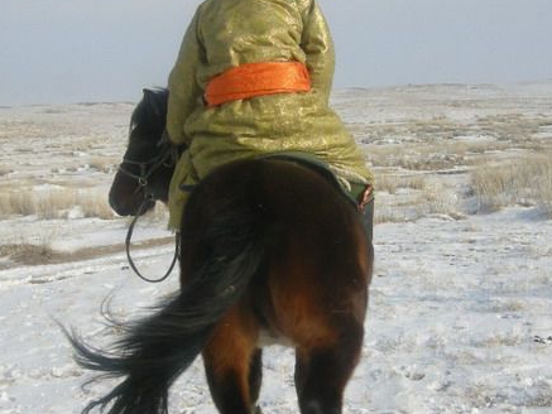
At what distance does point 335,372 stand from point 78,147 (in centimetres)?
4003

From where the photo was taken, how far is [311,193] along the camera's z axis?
9.03 ft

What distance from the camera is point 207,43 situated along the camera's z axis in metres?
3.12

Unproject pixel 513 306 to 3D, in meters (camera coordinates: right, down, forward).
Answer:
(1.81, 0.76, 5.69)

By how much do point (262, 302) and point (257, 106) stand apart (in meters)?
0.79

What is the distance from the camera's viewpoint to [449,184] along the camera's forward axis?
1555cm

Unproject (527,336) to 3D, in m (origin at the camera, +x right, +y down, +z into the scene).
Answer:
(1.68, 0.87, 4.99)

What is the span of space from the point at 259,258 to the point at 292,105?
724 mm

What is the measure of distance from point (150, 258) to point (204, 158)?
6.59 metres

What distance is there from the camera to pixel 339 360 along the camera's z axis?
2570 mm

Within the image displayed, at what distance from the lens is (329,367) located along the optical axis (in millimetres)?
2557

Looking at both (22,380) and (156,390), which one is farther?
(22,380)

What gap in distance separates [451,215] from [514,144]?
58.5 feet

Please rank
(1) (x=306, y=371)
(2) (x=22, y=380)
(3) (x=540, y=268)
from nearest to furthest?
(1) (x=306, y=371) < (2) (x=22, y=380) < (3) (x=540, y=268)

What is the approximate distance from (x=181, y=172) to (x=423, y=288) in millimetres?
3790

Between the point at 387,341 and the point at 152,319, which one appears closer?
the point at 152,319

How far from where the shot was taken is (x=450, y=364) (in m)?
4.62

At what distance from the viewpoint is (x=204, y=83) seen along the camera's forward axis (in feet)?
10.5

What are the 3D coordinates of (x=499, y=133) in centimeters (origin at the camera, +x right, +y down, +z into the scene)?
(1059, -350, 3569)

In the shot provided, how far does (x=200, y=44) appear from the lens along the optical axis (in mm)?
3212

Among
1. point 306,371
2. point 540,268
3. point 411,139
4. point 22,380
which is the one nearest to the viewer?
point 306,371

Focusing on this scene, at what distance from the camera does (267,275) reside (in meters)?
2.71

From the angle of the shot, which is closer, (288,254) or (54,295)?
(288,254)
